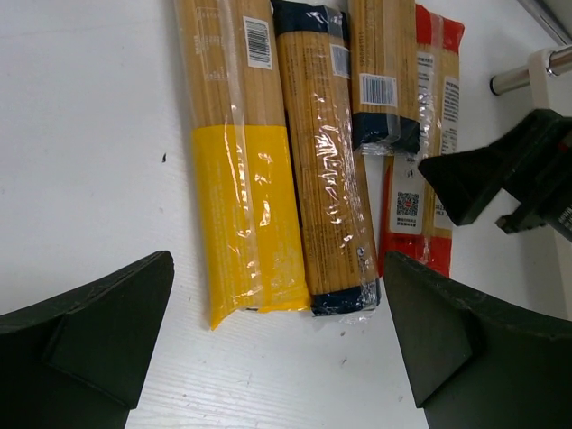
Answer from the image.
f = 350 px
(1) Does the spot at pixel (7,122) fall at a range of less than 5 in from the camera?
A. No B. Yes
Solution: A.
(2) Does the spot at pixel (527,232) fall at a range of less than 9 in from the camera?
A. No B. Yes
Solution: A.
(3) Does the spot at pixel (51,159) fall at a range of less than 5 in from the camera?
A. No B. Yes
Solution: A.
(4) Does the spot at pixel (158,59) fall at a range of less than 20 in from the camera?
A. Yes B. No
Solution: A.
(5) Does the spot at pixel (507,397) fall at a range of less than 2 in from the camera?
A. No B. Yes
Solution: A.
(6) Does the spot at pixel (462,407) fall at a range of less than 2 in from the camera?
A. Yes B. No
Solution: B.
